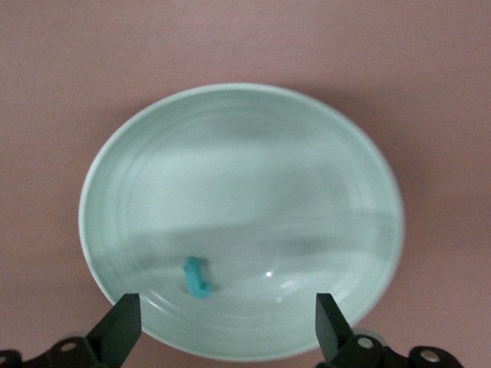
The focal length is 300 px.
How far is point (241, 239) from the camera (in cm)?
20.9
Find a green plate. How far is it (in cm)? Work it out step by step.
Position in the image: (229, 152)
Opposite edges: (79, 222), (403, 222)
Apparent size = 403 - 79 = 324 px
Actual size ~ 19.5 cm
Depth = focal length * actual size / apparent size = 300 * 19.5 / 324 = 18.1 cm
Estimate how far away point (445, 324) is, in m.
0.243
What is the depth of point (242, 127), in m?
0.178
